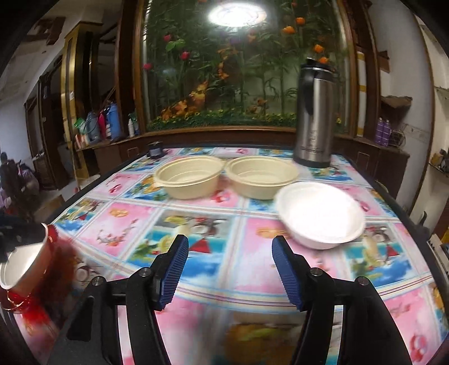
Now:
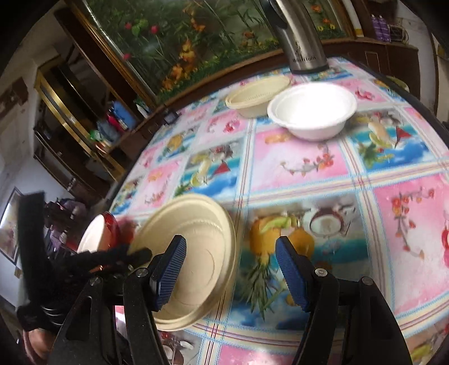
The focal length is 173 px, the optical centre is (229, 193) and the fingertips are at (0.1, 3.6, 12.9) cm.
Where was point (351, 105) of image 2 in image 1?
[359, 224]
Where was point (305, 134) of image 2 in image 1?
[304, 240]
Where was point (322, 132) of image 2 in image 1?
[322, 244]
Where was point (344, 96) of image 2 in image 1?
[352, 210]
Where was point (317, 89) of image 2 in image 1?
[329, 193]
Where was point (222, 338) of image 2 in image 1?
out of view
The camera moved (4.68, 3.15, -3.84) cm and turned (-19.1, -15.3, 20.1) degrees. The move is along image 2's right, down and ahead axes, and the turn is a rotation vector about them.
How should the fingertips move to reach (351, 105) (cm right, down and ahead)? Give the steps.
In image 1: (359, 224)
Lens distortion: large, but it has little effect on this depth
Without the rotation = (359, 224) rotated by (19.1, 15.3, -20.1) degrees = (454, 93)
Shift in x = 454 - 351 = 103 px
Pixels from centre = 454 - 229 = 225 px
Depth = (focal length * move right - pixels from centre * move ahead) / shift = (173 * 4.68 - 225 * (-3.84)) / 103 = (809.64 - (-864)) / 103 = 1673.64 / 103 = 16.2 cm
Right of the camera ~ 16.0 cm
Down from the camera ~ -11.5 cm
From the fingertips = (right, down, depth) - fingertips = (16.0, -11.5, 16.2) - (0.1, 3.6, 12.9) = (15.9, -15.1, 3.3) cm
Between the fingers? no
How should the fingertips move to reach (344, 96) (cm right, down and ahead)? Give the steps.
In image 1: (352, 210)
Lens distortion: large, but it has little effect on this depth
Without the rotation = (352, 210) rotated by (19.1, 15.3, -20.1) degrees = (441, 77)
Shift in x = 441 - 344 = 97 px
Pixels from centre = 441 - 229 = 212 px
Depth = (focal length * move right - pixels from centre * move ahead) / shift = (173 * 4.68 - 212 * (-3.84)) / 97 = (809.64 - (-814.08)) / 97 = 1623.72 / 97 = 16.7 cm
Right of the camera ~ 15.5 cm
Down from the camera ~ -13.0 cm
From the fingertips = (right, down, depth) - fingertips = (15.5, -13.0, 16.7) - (0.1, 3.6, 12.9) = (15.4, -16.6, 3.8) cm
Between the fingers? no
